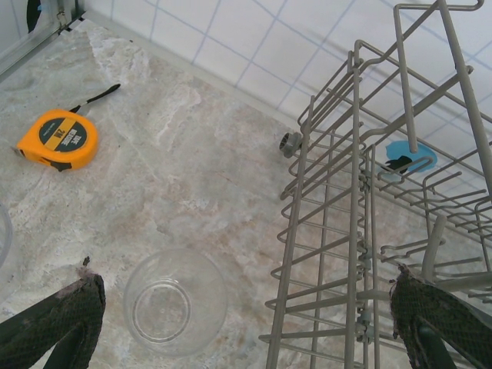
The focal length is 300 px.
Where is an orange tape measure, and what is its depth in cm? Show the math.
Location: (60, 141)
Edge pixels: (65, 110), (86, 164)
Size in the image = sqrt((86 - 65)^2 + (164 - 110)^2) = 58 px
True size: about 5.9 cm
Distance = focal length * true size / size in the image = 300 * 5.9 / 58 = 30.5 cm
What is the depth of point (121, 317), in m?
0.259
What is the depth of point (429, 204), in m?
0.502
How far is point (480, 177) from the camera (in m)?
0.490
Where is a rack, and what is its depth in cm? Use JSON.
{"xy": [342, 254], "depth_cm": 37.4}
